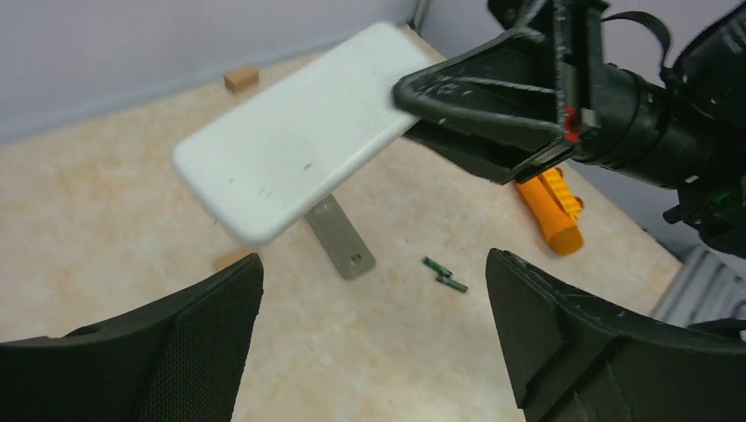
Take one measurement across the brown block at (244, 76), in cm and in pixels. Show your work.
Real size: about 5.7 cm
Endpoints: (226, 85), (258, 70)
Size in the image = sqrt((258 - 226)^2 + (85 - 70)^2) = 35 px
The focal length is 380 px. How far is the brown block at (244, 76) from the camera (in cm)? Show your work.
Depth = focal length * real size / size in the image = 380 * 5.7 / 35 = 61.9 cm
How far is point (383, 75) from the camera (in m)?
0.184
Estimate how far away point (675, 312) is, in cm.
57.1
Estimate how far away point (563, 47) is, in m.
0.197
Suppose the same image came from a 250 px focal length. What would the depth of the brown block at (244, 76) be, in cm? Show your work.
Depth = focal length * real size / size in the image = 250 * 5.7 / 35 = 40.7 cm
